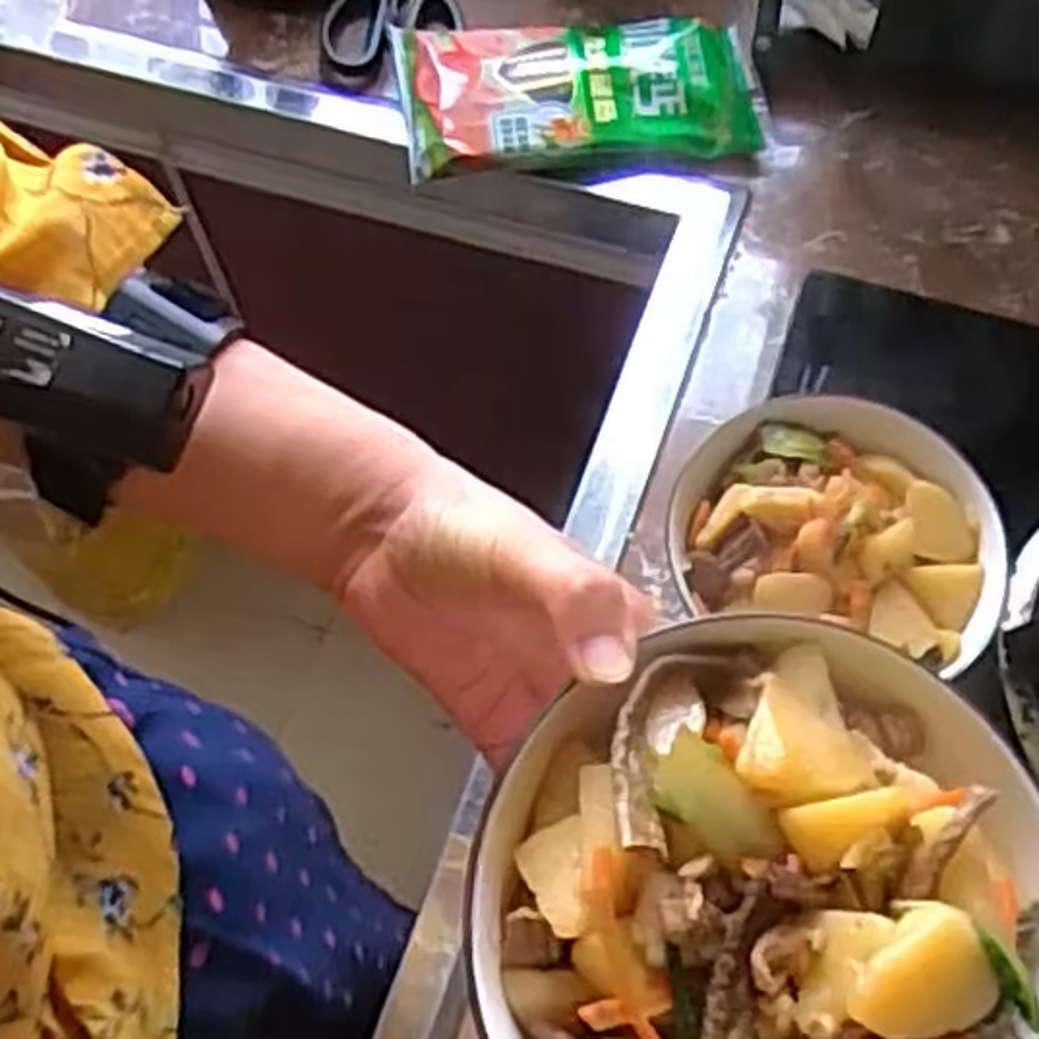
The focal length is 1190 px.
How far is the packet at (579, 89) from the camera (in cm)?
70.4
